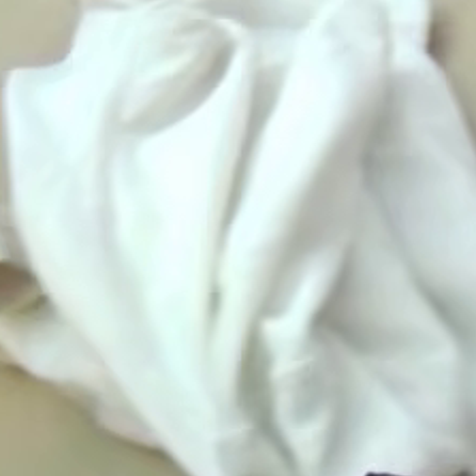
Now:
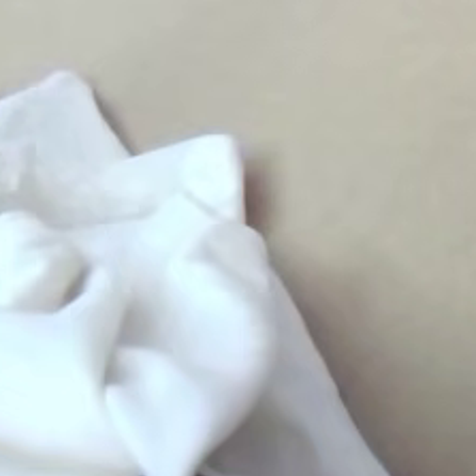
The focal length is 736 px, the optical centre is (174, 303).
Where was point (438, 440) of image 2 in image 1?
out of view
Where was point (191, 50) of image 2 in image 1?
out of view
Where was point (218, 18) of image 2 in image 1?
out of view
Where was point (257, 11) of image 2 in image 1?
out of view
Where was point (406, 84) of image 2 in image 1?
out of view
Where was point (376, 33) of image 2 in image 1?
out of view
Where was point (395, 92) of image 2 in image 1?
out of view
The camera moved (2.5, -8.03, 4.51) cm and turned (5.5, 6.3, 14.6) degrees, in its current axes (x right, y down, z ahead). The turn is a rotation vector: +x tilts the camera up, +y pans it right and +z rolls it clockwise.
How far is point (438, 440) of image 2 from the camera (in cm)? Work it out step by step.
In image 1: out of view, so can't triangulate
Estimated depth: about 22.4 cm
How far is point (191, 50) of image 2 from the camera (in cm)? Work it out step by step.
In image 1: out of view, so can't triangulate
Estimated depth: about 39.9 cm
